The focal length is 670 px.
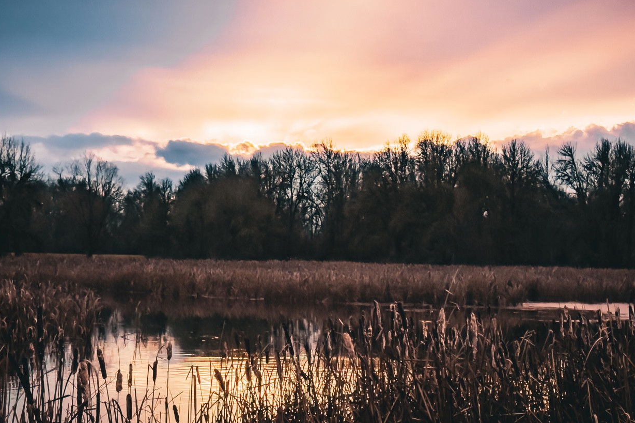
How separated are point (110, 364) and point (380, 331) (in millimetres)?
4868

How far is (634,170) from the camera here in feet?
138

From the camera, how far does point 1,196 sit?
1744 inches

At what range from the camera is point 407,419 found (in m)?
4.32

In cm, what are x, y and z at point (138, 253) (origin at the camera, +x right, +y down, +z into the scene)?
(-1602, 374, 5995)

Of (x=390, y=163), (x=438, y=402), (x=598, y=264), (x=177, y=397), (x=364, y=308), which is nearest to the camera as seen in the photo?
(x=438, y=402)

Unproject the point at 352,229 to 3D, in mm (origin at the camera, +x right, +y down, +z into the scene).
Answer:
(2407, 1259, 47175)

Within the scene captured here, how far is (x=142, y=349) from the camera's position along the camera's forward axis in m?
10.5

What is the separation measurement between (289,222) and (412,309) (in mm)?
36664

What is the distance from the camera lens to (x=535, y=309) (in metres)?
17.4

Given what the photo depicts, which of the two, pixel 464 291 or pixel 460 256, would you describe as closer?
pixel 464 291

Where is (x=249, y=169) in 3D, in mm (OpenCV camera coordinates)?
(-5732, -3512, 56317)

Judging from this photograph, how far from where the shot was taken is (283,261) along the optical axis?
43377 mm

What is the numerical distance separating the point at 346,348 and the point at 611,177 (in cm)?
4179

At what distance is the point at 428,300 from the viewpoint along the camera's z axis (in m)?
18.6

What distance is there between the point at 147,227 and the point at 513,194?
29432mm

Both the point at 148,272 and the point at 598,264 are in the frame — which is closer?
the point at 148,272

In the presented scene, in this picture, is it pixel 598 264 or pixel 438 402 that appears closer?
pixel 438 402

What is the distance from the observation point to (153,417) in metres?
3.67

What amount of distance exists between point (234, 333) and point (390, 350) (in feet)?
3.98

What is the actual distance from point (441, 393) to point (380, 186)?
137 ft

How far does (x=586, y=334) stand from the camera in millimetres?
5684

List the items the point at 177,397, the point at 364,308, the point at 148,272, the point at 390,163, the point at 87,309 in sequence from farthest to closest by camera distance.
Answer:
the point at 390,163, the point at 148,272, the point at 364,308, the point at 87,309, the point at 177,397
